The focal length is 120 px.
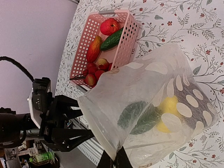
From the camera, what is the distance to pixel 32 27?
1.796ft

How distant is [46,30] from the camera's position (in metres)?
0.62

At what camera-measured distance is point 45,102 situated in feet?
0.53

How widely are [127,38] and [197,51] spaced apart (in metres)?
0.20

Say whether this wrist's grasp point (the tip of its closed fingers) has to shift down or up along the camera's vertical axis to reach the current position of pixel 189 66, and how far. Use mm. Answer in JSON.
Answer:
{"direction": "up", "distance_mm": 97}

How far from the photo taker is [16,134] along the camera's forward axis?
6.19 inches

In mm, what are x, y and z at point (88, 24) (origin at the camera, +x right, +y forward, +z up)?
(-95, 437, 239)

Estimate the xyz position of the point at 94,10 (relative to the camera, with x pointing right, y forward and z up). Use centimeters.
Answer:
(-9.4, 53.2, 37.8)

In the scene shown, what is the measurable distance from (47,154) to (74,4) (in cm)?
119.1

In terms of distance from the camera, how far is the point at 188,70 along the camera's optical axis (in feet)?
0.86

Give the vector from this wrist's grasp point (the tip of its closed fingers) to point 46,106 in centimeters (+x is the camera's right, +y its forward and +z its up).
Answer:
(-10.6, 7.4, 1.5)

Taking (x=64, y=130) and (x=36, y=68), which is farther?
(x=36, y=68)

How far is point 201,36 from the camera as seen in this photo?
24.2cm

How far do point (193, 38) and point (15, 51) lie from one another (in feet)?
2.71

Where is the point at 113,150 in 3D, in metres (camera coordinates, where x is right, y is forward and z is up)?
(0.001, 0.075, -0.047)

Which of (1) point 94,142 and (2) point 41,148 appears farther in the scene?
(2) point 41,148

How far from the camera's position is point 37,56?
24.65 inches

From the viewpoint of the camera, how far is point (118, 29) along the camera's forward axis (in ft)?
1.32

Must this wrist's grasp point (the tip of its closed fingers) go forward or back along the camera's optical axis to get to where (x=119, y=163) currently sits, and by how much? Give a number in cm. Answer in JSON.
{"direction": "back", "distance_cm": 3.3}

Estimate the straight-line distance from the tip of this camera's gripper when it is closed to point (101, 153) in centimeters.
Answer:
43.7

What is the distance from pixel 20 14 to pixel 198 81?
0.87 meters

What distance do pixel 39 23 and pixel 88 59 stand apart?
454 mm

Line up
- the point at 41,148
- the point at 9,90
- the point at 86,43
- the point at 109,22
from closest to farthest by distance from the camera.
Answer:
the point at 109,22 < the point at 86,43 < the point at 9,90 < the point at 41,148

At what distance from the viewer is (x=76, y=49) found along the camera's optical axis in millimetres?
602

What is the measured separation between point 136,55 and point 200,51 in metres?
0.20

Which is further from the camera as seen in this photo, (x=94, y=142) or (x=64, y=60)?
(x=64, y=60)

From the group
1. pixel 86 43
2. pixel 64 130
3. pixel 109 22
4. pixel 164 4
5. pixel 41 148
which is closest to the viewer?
pixel 64 130
